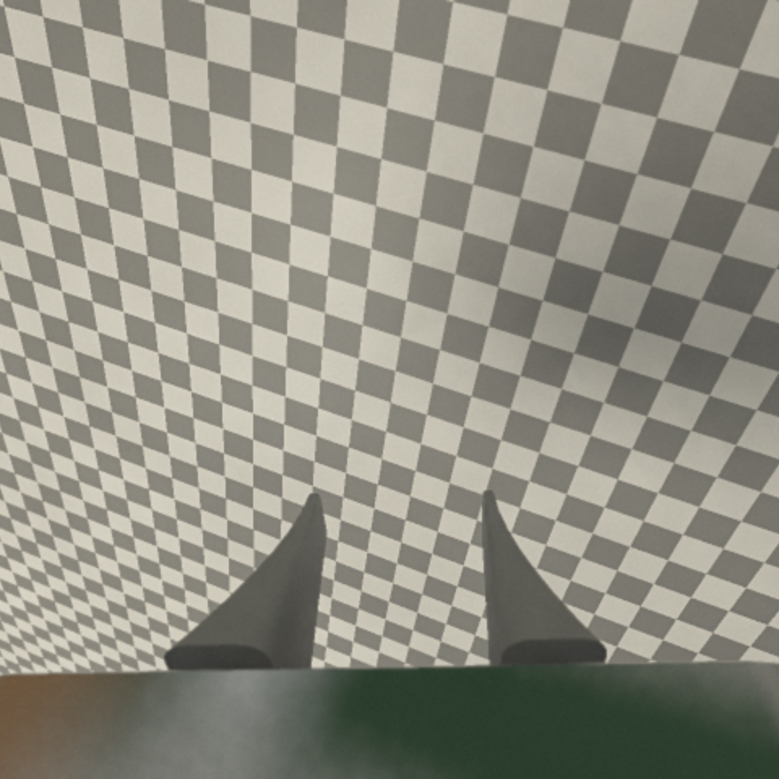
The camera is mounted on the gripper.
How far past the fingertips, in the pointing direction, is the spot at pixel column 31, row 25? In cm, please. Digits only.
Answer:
9.8
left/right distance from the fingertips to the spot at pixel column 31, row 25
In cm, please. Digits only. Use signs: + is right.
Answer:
-10.2
